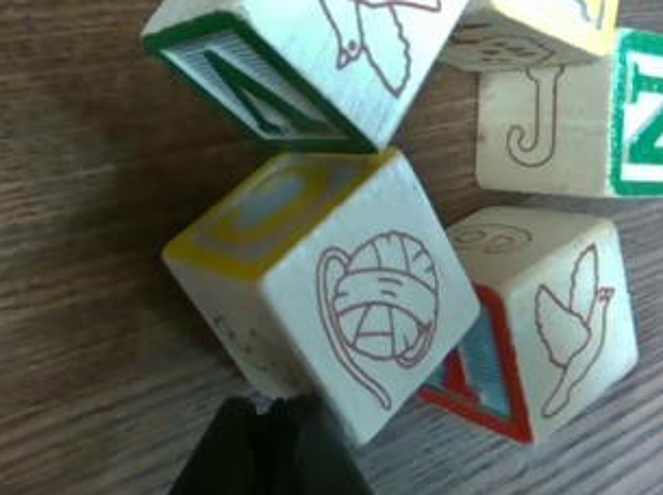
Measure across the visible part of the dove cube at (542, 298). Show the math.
True size ≈ 4.0 cm
Edge pixels: (517, 442), (557, 213)
Size in pixels = √((557 − 517)² + (442 − 213)²) = 232 px
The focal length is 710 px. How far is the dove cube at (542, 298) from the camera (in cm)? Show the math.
Distance from the camera = focal length × true size / size in pixels = 710 × 4.0 / 232 = 12.2 cm
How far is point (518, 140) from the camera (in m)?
0.14
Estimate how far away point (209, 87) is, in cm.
10.7
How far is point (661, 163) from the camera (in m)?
0.13
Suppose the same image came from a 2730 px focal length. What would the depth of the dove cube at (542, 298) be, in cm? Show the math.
Distance from the camera = focal length × true size / size in pixels = 2730 × 4.0 / 232 = 47.1 cm
